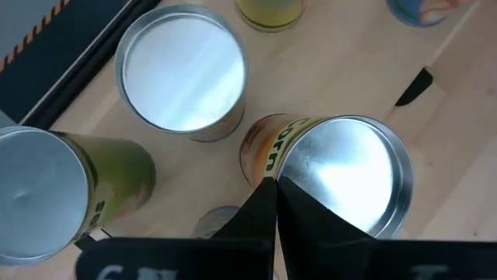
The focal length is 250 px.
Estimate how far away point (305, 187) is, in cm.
12.6
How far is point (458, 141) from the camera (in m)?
0.382
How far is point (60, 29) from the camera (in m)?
0.364
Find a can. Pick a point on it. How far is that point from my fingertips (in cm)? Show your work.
Where the fingertips would meet: pixel (274, 186), depth ~ 11.0 cm
Can: pixel (182, 61), depth ~ 12.8 cm
Ahead = object depth - fingertip depth = 12.8 - 11.0 = 1.8 cm
Right of the fingertips ~ -4.5 cm
Down from the fingertips ~ -6.0 cm
Straight-line distance = sqrt(ahead**2 + right**2 + down**2) = sqrt(1.8**2 + (-4.5)**2 + (-6.0)**2) = 7.7 cm
